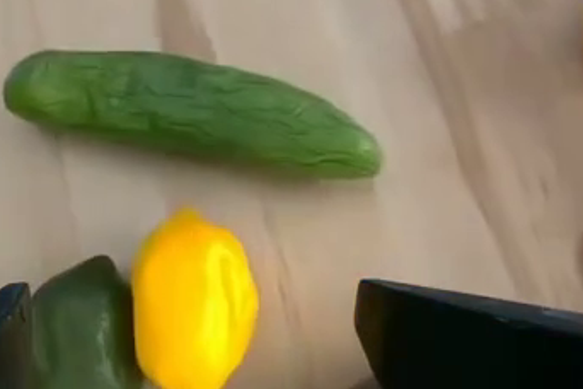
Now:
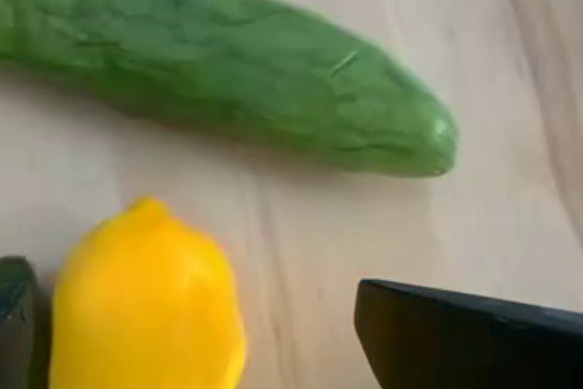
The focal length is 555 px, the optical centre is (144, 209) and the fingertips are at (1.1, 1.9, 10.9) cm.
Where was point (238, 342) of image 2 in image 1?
[253, 298]
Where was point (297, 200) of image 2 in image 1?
[282, 200]
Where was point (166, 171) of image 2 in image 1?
[194, 189]
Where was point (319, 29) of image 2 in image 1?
[281, 92]
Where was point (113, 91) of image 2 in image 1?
[155, 141]
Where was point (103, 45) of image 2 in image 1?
[146, 114]
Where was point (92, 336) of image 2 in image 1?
[159, 301]
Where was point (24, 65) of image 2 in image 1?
[95, 130]
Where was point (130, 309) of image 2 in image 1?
[181, 276]
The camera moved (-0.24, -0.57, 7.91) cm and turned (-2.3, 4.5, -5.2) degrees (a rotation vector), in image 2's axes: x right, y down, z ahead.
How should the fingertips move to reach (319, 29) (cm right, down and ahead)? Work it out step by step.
Same point in image 1: (281, 92)
Lens distortion: small
Corrected for the turn = (281, 92) rotated by (2.3, -4.5, 5.2) degrees = (247, 82)
Shift in x = 247 − 319 = -72 px
Pixels from centre = 247 − 144 = 103 px
Depth = (focal length × move right − pixels from centre × move ahead) / shift = (555 × (-0.24) − 103 × 7.91) / (-72) = (-133.2 − 814.73) / (-72) = -947.93 / (-72) = 13.2 cm
Right of the camera = (x − centre x) × depth / focal length = (319 − 144) × 13.2 / 555 = 4.2 cm
Down from the camera = (y − centre y) × depth / focal length = (29 − 209) × 13.2 / 555 = -4.3 cm
From the fingertips = (right, down, depth) − fingertips = (4.2, -4.3, 13.2) − (1.1, 1.9, 10.9) = (3.1, -6.2, 2.3) cm
If I closed now, would that point be between the fingertips? no
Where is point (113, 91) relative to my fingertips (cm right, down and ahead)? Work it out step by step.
Same point in image 1: (155, 141)
Lens distortion: small
Corrected for the turn = (155, 141) rotated by (2.3, -4.5, 5.2) degrees = (119, 117)
Shift in y = 117 − 91 = 26 px
Pixels from centre = 117 − 209 = -92 px
Depth = (focal length × move down − pixels from centre × move ahead) / shift = (555 × (-0.57) − (-92) × 7.91) / 26 = (-316.35 − (-727.72)) / 26 = 411.37 / 26 = 15.8 cm
Right of the camera = (x − centre x) × depth / focal length = (113 − 144) × 15.8 / 555 = -0.9 cm
Down from the camera = (y − centre y) × depth / focal length = (91 − 209) × 15.8 / 555 = -3.4 cm
From the fingertips = (right, down, depth) − fingertips = (-0.9, -3.4, 15.8) − (1.1, 1.9, 10.9) = (-2.0, -5.3, 4.9) cm
If I closed now, would that point be between the fingertips? no
